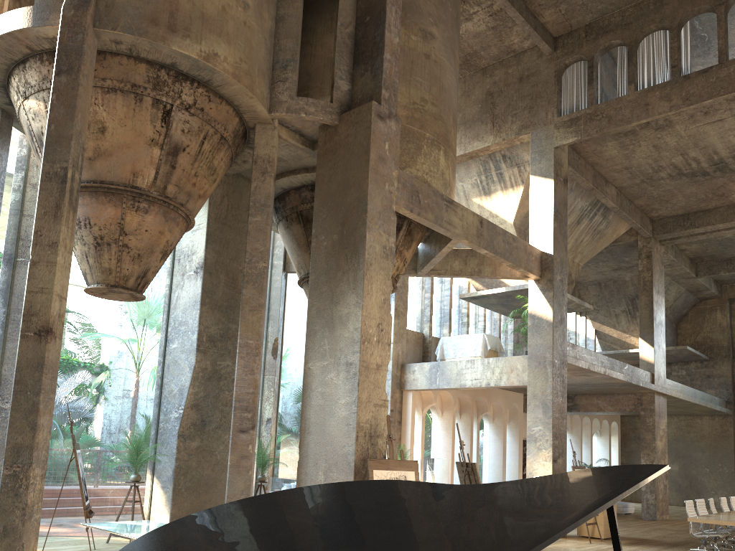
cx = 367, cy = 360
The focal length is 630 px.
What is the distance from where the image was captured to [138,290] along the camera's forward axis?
8941 mm

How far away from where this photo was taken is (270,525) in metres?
1.67

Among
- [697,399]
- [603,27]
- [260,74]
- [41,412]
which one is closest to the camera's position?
[41,412]

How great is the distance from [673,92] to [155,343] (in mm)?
40224

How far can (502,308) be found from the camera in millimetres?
19231

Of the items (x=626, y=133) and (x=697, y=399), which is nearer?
(x=626, y=133)

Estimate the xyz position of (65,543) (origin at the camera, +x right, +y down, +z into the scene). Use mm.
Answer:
(-4642, 2811, 9702)

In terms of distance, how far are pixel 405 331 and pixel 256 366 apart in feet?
29.6

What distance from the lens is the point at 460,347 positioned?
16784 millimetres

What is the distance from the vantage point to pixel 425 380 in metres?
16.6

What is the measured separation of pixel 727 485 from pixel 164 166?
25.7 metres

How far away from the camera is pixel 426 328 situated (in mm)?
18163

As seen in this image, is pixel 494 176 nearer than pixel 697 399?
Yes

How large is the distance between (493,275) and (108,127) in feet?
29.1

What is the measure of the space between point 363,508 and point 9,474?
605cm

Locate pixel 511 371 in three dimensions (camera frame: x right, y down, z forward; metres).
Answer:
(3.41, 0.25, 14.93)

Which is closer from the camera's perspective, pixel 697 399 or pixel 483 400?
pixel 483 400

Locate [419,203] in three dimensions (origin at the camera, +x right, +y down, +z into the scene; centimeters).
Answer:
(90, -274, 1096)

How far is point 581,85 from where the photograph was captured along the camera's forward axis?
14649 mm

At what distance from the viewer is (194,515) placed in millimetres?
1898

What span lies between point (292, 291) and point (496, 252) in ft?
153

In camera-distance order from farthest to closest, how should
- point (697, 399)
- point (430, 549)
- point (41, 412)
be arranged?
point (697, 399)
point (41, 412)
point (430, 549)

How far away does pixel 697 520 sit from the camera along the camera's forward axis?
10.8m
